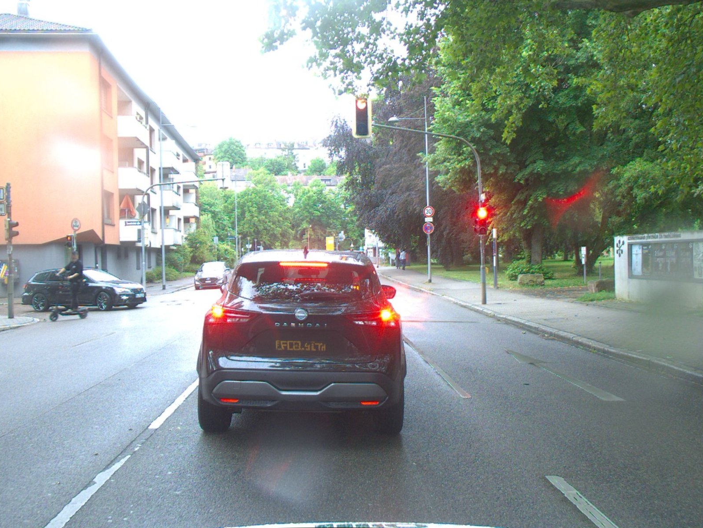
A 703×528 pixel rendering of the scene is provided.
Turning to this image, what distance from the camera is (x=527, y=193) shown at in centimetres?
3404

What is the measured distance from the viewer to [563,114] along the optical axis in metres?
33.0

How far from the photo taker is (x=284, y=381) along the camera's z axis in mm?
5676

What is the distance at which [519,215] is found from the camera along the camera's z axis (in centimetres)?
3523

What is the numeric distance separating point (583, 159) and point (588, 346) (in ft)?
68.0

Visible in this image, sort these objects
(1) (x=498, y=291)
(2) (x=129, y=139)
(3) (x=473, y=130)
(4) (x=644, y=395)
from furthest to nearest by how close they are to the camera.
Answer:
1. (2) (x=129, y=139)
2. (3) (x=473, y=130)
3. (1) (x=498, y=291)
4. (4) (x=644, y=395)

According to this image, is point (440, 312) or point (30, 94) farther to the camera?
point (30, 94)

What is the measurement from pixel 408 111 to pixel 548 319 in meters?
36.2

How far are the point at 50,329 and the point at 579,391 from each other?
13.7m

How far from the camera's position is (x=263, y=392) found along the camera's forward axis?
18.5ft

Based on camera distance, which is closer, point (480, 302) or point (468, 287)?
point (480, 302)

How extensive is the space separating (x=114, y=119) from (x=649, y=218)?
1095 inches

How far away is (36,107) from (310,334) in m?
32.2

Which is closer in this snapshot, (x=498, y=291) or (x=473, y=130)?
(x=498, y=291)

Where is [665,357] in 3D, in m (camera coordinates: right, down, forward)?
(4.64, 1.32, 10.62)

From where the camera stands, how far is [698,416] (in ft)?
23.9

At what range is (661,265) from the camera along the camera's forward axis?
19.1 meters

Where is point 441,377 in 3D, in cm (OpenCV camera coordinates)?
(121, 146, 958)

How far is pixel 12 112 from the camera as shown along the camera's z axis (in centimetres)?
3323

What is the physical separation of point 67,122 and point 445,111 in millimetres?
17925

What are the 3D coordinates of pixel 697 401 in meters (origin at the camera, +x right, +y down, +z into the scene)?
(3.95, 1.49, 8.21)

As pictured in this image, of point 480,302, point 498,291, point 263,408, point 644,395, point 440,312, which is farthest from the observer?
point 498,291

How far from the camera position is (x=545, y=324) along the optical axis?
16357 millimetres
